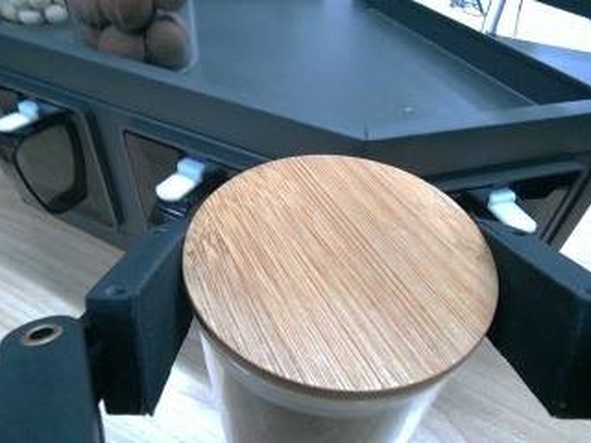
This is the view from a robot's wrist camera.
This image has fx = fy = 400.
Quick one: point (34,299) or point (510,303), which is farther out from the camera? Point (34,299).
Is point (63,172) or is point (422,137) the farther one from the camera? Point (63,172).
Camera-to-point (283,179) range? 8.2 centimetres.
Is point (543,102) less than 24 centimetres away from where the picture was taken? Yes.
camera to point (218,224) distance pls 7.2 centimetres.
